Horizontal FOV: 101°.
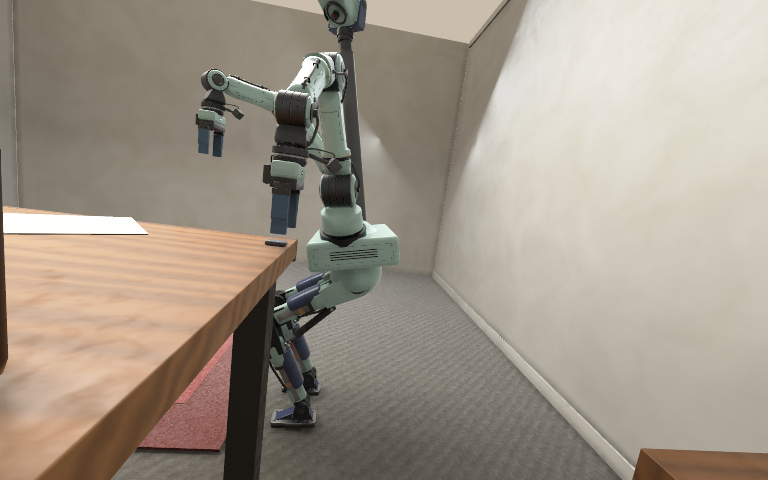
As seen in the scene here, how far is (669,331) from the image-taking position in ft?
3.398

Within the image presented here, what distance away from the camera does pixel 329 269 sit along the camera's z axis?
1.013 meters

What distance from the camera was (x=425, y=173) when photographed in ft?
11.745

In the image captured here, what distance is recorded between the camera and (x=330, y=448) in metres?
1.083

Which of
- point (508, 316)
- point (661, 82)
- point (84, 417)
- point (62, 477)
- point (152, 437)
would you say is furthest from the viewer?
point (508, 316)

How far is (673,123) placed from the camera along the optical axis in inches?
43.42

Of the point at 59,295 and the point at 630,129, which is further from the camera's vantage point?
the point at 630,129

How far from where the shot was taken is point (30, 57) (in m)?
3.024

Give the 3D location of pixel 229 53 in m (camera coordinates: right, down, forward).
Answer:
(-1.561, -1.885, 3.191)

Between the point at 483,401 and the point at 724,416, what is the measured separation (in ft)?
2.641

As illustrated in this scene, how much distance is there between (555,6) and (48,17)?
14.441ft

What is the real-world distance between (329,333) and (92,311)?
5.667 ft

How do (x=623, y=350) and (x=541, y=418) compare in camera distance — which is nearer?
(x=623, y=350)

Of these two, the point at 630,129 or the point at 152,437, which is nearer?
the point at 152,437

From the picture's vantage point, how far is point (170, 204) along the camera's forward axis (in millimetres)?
3355

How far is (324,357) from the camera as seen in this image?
1655mm

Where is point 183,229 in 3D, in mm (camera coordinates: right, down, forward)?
(-457, -24, 720)

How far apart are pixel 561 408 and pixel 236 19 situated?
4.117 m

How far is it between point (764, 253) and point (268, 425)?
5.196 feet

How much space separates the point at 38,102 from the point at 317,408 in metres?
4.132

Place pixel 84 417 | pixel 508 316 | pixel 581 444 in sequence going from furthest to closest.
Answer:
pixel 508 316 > pixel 581 444 > pixel 84 417

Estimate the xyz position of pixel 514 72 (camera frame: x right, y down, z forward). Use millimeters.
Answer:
(959, -1231, 2321)

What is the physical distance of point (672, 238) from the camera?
106.1 cm
